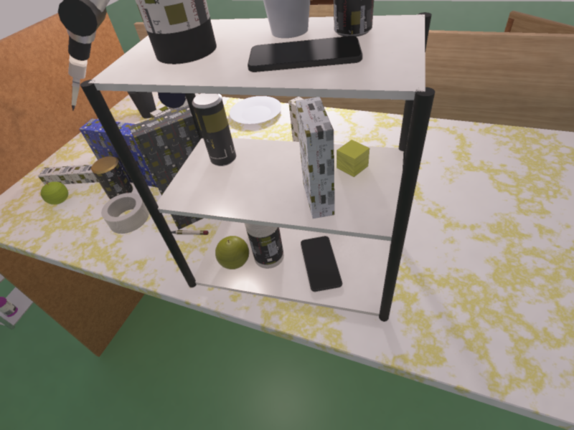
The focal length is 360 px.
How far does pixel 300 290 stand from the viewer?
0.773 metres

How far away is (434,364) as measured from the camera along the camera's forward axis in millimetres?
651

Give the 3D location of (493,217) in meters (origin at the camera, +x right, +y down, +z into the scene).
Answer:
(0.496, 0.006, 0.871)

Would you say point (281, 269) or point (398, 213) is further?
point (281, 269)

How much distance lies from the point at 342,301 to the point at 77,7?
90.7 cm

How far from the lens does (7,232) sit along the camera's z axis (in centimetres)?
101.1

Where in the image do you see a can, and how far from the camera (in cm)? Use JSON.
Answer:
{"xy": [111, 176], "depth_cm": 99.7}

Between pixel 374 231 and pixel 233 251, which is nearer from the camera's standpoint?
pixel 374 231

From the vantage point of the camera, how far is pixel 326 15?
7.653 ft

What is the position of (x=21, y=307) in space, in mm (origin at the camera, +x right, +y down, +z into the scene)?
(-1391, 484, 1899)

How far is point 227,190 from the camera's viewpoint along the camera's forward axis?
661 mm

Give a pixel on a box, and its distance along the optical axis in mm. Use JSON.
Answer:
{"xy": [316, 155], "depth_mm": 501}

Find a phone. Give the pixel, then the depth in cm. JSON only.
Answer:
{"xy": [305, 54], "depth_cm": 45.3}

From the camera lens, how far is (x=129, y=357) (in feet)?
5.422

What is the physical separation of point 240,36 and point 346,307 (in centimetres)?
53.0

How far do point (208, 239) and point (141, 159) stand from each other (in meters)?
0.311

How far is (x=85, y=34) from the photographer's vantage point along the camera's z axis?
2.930 feet

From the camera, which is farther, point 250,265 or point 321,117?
point 250,265

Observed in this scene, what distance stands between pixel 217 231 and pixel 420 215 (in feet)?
1.680

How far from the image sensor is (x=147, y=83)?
0.460m

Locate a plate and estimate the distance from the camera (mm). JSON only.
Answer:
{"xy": [255, 110], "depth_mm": 1330}
